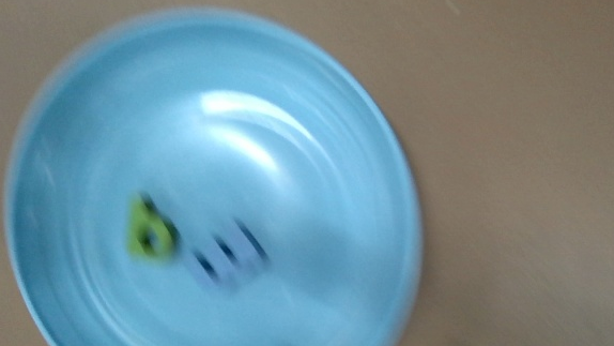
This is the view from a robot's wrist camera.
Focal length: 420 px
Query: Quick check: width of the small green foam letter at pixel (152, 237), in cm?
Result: It's about 2.3cm across.
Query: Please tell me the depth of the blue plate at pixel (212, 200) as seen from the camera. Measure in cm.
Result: Estimated at 21.3cm.
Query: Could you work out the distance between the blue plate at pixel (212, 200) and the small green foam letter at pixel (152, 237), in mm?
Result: Roughly 37mm in a straight line.
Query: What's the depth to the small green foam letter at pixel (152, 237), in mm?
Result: Somewhere near 215mm.
